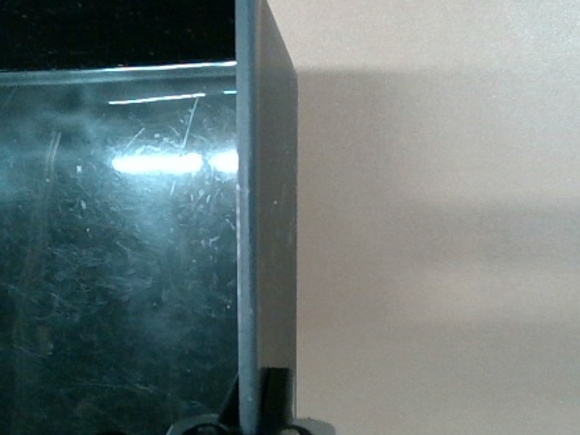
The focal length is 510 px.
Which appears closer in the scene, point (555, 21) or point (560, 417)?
point (555, 21)

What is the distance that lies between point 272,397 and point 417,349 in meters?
0.153

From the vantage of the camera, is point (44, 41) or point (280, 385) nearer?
point (280, 385)

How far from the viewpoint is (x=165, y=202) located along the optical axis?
24.7cm

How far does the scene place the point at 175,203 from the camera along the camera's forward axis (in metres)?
0.247

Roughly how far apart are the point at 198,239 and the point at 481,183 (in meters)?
0.143

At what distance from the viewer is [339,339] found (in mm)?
273

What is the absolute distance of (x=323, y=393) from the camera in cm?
27.9

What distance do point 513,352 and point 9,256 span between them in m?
0.267

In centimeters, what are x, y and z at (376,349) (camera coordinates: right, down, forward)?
(4.6, 7.1, 27.2)

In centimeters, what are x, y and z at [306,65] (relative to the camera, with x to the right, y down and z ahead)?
(0.8, -7.4, 24.8)

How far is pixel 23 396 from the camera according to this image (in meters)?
0.266

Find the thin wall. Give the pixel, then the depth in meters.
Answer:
(248, 226), 0.124 meters

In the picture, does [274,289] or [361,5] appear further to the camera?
[361,5]

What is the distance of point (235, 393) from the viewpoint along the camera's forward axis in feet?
0.458

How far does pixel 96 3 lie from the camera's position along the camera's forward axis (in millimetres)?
168

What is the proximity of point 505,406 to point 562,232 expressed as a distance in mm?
99

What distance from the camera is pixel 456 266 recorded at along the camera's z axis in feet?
0.858
